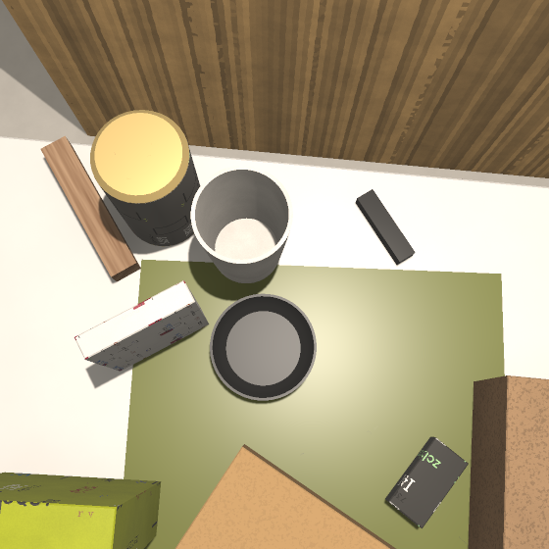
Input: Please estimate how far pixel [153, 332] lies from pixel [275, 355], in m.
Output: 0.114 m
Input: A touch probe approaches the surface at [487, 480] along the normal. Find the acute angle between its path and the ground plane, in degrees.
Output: 0°
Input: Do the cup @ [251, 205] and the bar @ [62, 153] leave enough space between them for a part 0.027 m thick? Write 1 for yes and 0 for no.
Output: 1
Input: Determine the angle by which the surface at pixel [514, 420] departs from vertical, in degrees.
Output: 90°
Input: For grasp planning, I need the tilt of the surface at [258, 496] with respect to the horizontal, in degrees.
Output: 0°
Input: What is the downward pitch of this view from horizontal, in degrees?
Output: 78°
